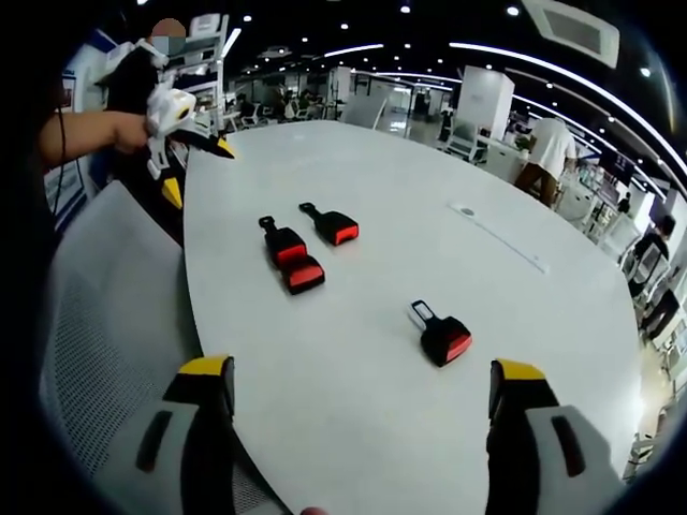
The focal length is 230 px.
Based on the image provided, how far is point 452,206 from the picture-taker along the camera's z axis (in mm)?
540

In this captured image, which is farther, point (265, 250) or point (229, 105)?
point (229, 105)

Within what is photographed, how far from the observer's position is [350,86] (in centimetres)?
491.5

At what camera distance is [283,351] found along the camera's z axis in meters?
0.232

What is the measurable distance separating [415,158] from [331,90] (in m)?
5.851

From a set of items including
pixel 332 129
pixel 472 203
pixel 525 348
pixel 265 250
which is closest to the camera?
pixel 525 348

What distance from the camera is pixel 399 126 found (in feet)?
16.246

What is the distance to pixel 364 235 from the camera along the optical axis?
404mm

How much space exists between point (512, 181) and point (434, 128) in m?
3.008

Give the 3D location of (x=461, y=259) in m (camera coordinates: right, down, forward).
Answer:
(0.198, -0.006, 0.377)

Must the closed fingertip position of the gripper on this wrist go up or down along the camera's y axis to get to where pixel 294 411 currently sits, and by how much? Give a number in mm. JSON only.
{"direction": "down", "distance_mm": 84}

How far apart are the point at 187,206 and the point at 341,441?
23.67 inches

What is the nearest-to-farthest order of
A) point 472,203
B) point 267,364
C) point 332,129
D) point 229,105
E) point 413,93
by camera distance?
point 267,364 → point 472,203 → point 332,129 → point 229,105 → point 413,93

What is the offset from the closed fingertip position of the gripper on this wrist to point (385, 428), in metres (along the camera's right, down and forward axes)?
(0.030, 0.099, 0.049)

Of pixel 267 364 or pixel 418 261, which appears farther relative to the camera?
pixel 418 261

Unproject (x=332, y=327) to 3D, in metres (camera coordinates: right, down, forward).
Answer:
(-0.022, 0.078, 0.261)

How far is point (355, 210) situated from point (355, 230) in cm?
10.8

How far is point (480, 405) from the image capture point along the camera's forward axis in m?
0.187

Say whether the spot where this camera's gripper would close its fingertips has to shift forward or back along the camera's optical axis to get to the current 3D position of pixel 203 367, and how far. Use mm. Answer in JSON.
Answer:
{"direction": "back", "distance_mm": 40}

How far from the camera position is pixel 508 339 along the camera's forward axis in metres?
0.252

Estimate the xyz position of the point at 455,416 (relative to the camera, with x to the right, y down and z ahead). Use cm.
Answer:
(11.0, 16.4, 18.0)

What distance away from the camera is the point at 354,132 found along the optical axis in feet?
4.064

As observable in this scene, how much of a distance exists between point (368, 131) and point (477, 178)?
843mm

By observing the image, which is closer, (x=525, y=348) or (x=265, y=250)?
(x=525, y=348)

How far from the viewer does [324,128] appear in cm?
133.7

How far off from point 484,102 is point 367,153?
16.102ft

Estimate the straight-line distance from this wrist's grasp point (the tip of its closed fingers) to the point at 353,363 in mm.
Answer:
114
